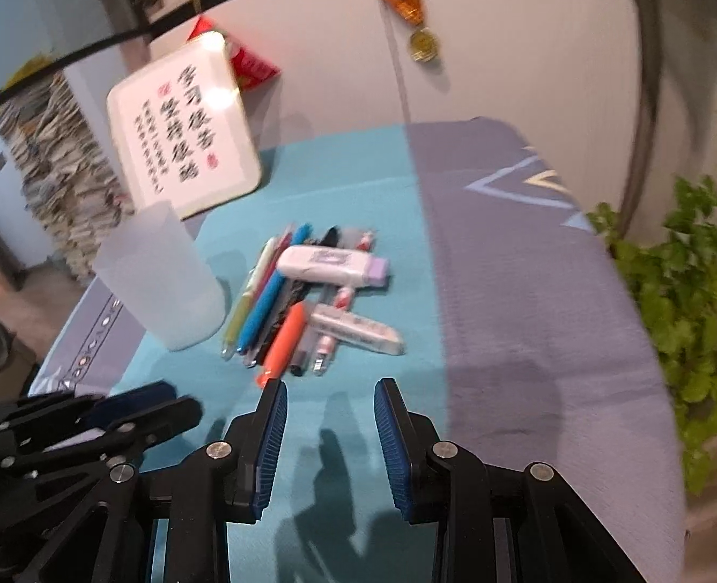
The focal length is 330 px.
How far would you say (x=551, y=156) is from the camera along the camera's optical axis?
1.946ft

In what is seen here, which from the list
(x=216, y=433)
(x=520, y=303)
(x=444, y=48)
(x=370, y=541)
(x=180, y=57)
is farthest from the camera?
(x=444, y=48)

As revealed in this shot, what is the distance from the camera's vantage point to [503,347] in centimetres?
18.5

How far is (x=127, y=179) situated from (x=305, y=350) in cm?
37.9

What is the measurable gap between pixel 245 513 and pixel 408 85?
68.1cm

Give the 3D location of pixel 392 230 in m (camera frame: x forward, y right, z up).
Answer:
(0.281, 0.030, 0.052)

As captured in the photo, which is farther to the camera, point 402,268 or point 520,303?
point 402,268

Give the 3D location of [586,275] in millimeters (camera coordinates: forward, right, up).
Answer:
(205, 172, 13)

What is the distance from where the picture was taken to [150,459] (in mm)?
167

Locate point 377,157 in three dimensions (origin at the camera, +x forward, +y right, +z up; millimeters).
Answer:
(389, 26, 167)

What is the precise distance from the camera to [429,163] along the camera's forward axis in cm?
35.5

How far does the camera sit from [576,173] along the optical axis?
1.982 feet

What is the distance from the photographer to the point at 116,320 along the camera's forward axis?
0.913 ft

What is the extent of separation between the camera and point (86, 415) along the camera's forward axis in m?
0.119

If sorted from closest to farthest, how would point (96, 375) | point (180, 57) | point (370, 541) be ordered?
point (370, 541), point (96, 375), point (180, 57)

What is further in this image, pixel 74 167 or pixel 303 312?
pixel 74 167

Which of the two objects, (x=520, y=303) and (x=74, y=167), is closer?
(x=520, y=303)

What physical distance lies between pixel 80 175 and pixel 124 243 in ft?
3.599

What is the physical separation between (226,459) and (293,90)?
2.279 ft

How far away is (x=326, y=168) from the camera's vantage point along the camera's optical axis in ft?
1.298

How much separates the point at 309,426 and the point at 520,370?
12.5 centimetres

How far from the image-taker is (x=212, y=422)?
0.603 ft

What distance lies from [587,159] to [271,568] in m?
0.845
